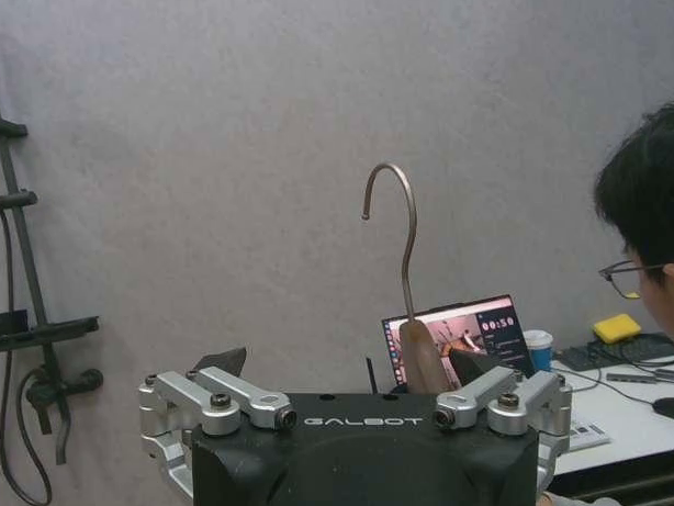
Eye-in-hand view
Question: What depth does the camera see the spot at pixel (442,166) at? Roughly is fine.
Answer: 1.3 m

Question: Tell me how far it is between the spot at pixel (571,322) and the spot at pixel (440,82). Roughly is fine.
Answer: 0.8 m

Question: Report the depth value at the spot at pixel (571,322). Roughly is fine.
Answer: 1.3 m

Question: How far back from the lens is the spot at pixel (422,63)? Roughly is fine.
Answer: 1.2 m

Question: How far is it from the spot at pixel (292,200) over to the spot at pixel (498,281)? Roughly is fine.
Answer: 0.7 m

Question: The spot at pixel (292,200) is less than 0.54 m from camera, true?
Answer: no

